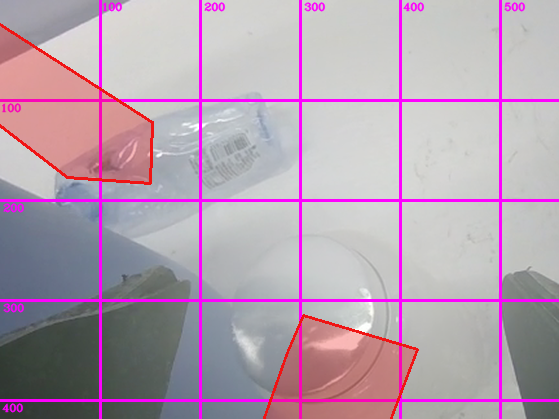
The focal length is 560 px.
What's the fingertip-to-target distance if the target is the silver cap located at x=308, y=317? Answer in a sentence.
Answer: The straight-line distance between the gripper tips and the silver cap located at x=308, y=317 is 1.3 in.
